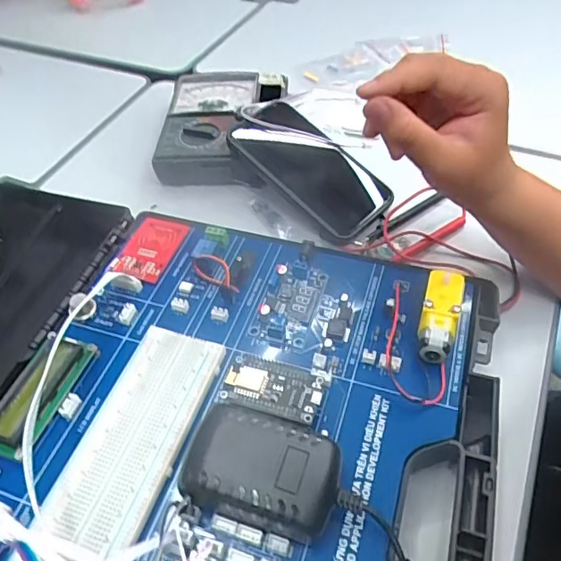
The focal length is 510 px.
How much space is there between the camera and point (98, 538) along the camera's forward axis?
25.8cm

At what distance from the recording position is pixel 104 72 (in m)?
0.630

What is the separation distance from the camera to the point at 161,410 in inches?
11.82

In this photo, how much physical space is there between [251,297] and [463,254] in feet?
0.605

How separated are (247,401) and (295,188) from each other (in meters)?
0.215

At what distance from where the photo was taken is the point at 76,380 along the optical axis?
32.1 centimetres

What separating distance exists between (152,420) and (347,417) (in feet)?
0.379

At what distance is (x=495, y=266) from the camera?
15.99 inches

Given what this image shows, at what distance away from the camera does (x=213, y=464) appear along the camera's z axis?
0.250 meters

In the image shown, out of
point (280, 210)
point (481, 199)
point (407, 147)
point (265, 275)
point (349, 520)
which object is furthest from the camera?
point (280, 210)

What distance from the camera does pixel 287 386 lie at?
302 millimetres

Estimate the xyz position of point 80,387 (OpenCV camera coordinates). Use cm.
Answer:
(-12.6, 6.8, 32.1)

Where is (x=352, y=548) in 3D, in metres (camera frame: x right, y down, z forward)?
(0.037, 0.136, 0.258)

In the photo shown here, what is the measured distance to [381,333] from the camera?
0.335m

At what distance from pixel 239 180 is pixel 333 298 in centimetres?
17.8

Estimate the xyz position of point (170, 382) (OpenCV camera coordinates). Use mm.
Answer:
(-68, 63, 312)

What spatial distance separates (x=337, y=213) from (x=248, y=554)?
0.275 meters

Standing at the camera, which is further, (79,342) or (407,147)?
(79,342)

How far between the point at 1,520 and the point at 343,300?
0.230 m

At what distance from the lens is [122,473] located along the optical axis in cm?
27.8

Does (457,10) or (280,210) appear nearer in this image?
(280,210)

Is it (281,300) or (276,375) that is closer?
(276,375)

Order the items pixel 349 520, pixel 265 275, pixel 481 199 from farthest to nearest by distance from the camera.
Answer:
pixel 265 275 → pixel 481 199 → pixel 349 520
